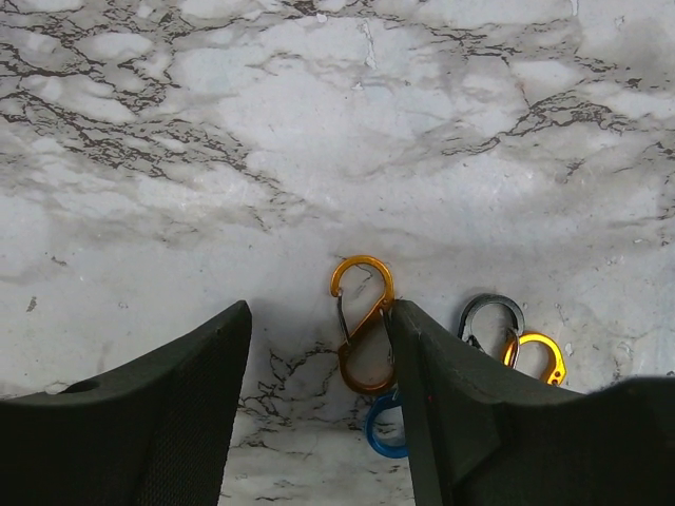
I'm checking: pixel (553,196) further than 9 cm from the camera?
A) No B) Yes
B)
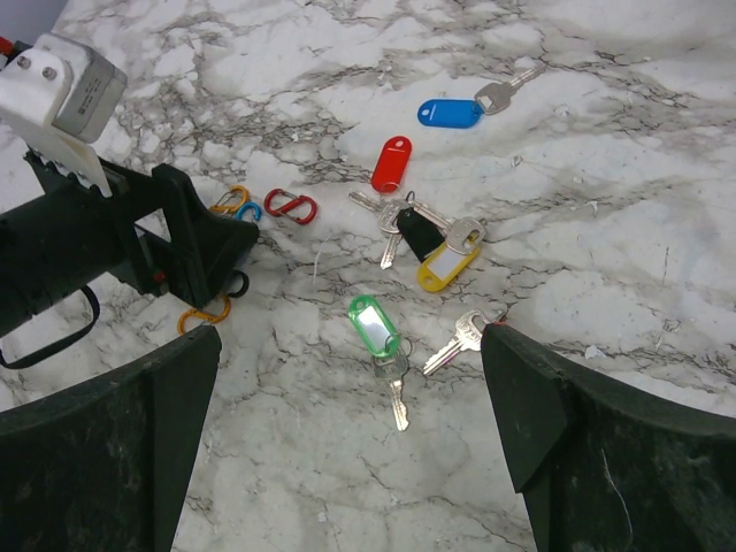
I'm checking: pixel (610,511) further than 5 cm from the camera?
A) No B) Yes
B)
